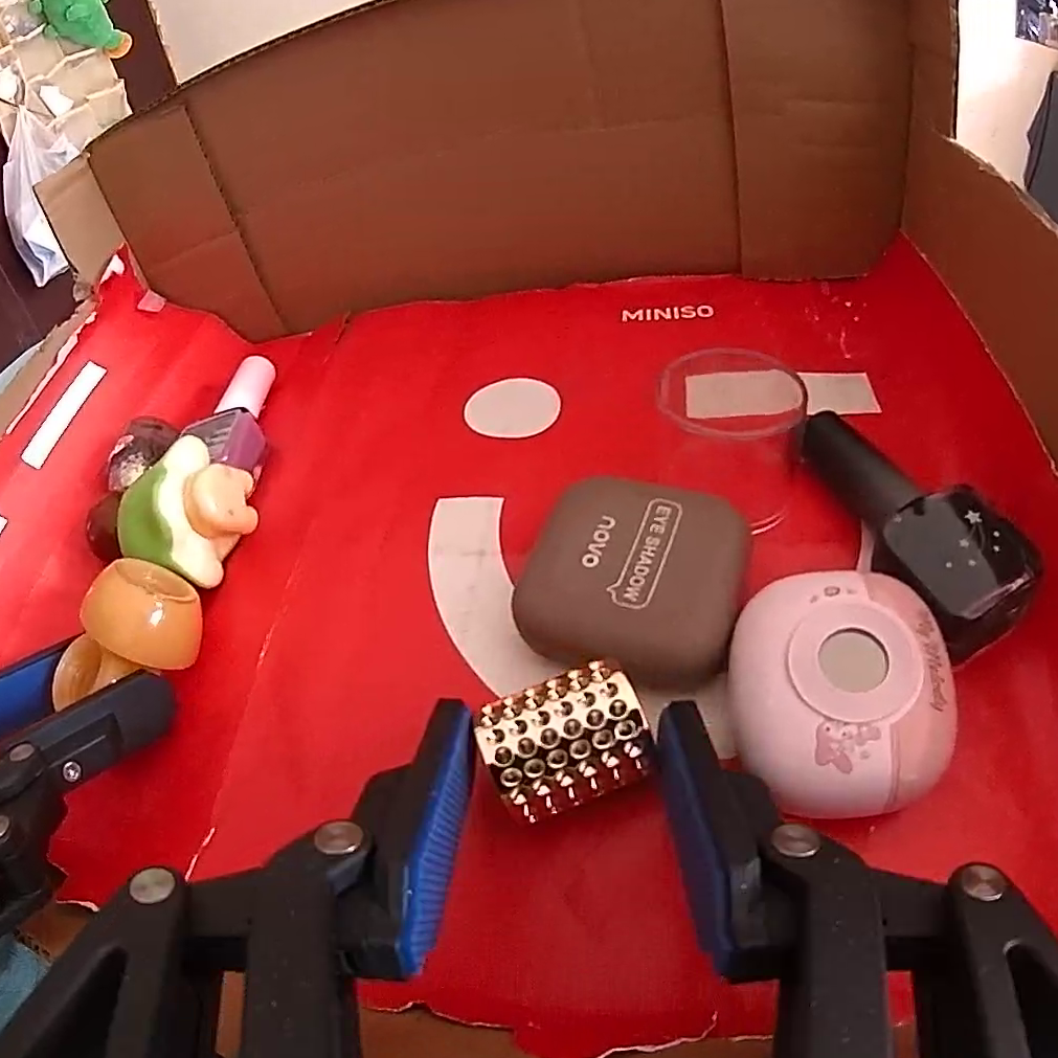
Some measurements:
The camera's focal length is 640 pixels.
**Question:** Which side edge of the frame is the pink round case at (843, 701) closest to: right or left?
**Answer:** right

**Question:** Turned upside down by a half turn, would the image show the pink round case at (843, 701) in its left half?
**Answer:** yes

